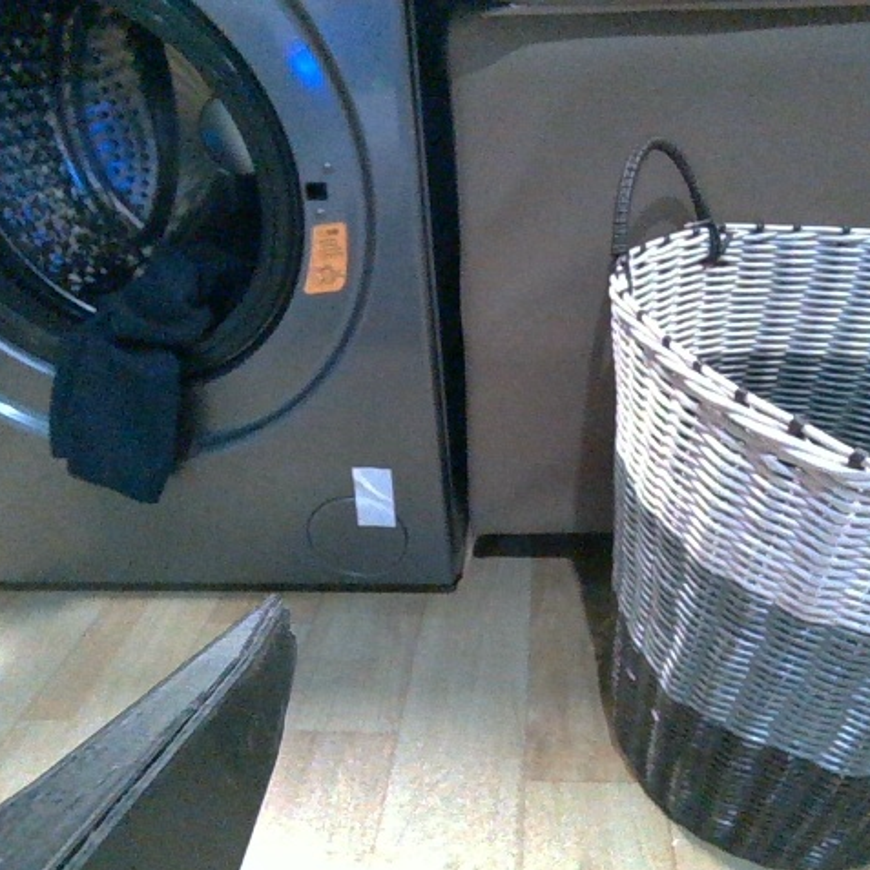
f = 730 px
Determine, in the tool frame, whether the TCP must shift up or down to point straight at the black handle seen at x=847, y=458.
down
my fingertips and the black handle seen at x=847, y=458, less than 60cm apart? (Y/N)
Y
